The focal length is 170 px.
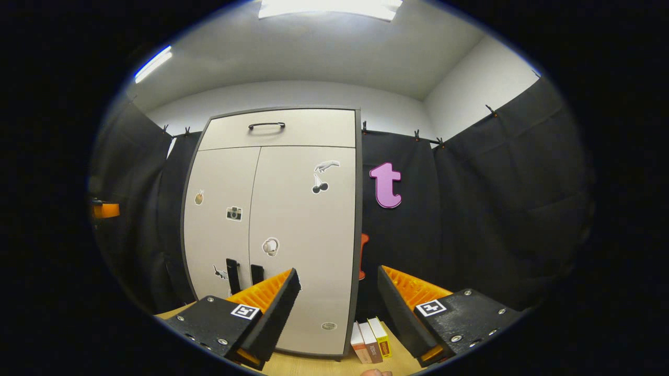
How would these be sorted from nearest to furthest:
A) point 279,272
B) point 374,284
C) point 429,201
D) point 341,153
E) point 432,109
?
point 279,272 < point 341,153 < point 374,284 < point 429,201 < point 432,109

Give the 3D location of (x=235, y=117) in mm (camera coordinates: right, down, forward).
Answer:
(-357, -301, 461)

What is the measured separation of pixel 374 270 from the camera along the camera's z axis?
2.444ft

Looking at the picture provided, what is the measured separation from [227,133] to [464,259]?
125.4 cm

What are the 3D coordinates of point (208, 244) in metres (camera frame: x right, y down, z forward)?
(-0.349, 0.163, 0.340)

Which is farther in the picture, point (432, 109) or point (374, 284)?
point (432, 109)

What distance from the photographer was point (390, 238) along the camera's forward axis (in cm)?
79.2

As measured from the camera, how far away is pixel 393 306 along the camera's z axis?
83 millimetres

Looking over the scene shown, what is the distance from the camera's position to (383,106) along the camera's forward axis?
1699 mm

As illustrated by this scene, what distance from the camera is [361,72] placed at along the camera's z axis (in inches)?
61.16

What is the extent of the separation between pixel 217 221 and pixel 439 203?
3.528 feet

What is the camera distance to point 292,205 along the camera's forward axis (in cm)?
37.8

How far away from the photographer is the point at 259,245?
35.1cm

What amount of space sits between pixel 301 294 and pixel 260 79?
8.513 feet

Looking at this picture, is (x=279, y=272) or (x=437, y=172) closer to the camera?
(x=279, y=272)

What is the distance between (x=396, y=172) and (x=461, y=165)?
0.437 metres

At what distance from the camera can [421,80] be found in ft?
4.733

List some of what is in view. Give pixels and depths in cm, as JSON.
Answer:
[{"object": "shoe cabinet", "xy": [293, 219], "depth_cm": 37.1}]
